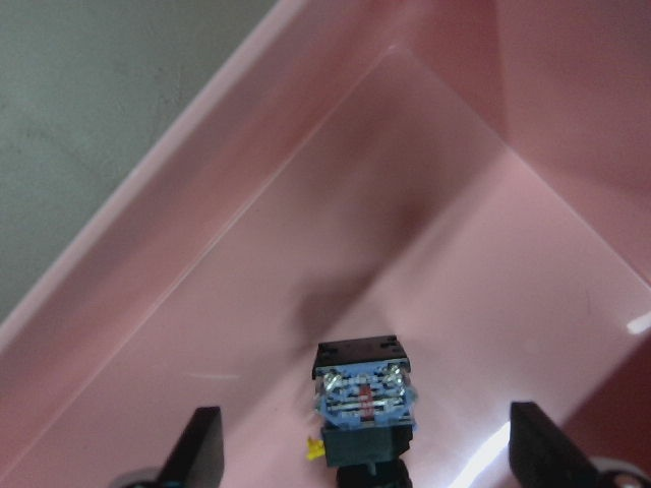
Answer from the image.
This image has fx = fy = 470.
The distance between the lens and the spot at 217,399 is 19.6 cm.
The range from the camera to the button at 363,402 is 16.5 cm.
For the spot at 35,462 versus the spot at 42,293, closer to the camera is the spot at 42,293.
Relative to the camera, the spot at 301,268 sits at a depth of 18.9 cm.
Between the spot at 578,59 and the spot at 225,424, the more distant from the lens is the spot at 225,424.
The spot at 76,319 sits 11.8 cm from the camera.
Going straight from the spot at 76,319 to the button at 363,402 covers 9.6 cm.
